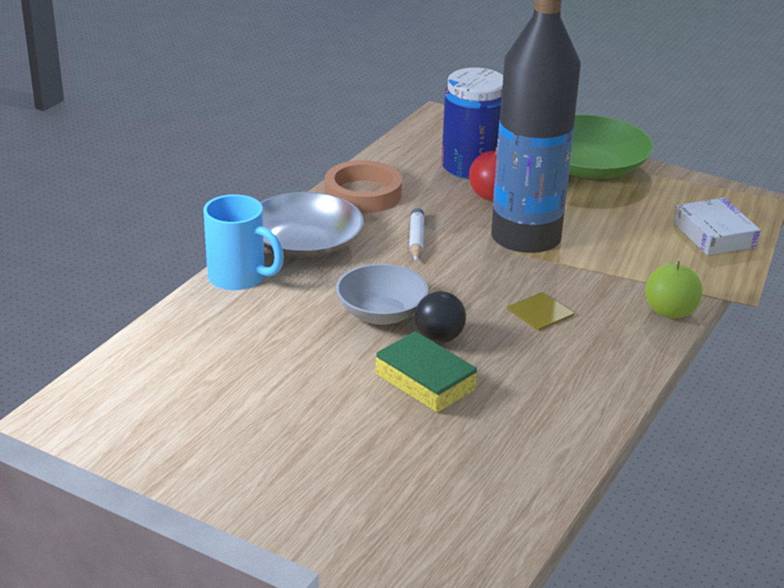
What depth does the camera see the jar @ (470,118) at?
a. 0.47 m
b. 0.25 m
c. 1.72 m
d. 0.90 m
c
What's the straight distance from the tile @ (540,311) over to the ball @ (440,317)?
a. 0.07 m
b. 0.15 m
b
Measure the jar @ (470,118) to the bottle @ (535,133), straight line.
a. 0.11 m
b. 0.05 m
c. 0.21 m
c
